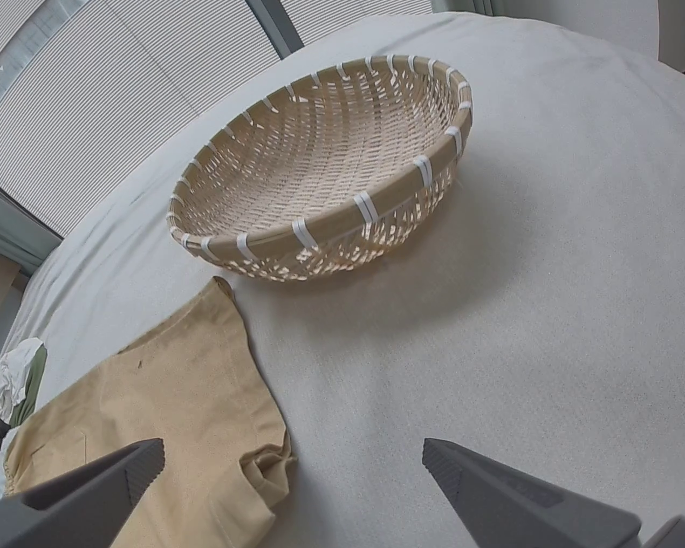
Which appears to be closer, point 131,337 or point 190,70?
point 131,337

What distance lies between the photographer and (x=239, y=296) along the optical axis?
9.35 inches

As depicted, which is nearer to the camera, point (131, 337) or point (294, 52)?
point (131, 337)

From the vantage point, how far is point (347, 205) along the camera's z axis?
136 millimetres

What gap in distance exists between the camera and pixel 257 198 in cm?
30.3

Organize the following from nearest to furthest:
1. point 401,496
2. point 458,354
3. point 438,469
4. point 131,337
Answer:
point 438,469 < point 401,496 < point 458,354 < point 131,337

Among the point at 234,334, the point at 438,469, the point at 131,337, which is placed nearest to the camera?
the point at 438,469

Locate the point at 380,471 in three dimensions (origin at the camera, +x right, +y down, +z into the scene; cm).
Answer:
(2.4, 10.3, 12.7)

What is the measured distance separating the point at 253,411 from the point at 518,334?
0.567 feet

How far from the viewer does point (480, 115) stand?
10.90 inches

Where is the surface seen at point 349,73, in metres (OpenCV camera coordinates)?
(0.015, -0.224, 0.280)

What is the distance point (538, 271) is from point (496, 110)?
0.704ft

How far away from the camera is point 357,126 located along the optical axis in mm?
316

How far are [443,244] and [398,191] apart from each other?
0.07m

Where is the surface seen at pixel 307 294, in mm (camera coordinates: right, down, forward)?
(-26, 16, 210)

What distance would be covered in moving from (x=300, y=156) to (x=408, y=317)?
0.816 ft

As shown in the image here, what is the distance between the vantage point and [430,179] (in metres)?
0.14

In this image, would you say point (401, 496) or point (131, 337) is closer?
point (401, 496)

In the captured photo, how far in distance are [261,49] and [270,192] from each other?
1102mm

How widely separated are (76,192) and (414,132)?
4.598 feet

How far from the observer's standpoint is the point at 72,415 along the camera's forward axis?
220 millimetres

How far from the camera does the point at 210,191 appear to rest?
0.939 ft

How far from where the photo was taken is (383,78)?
269mm
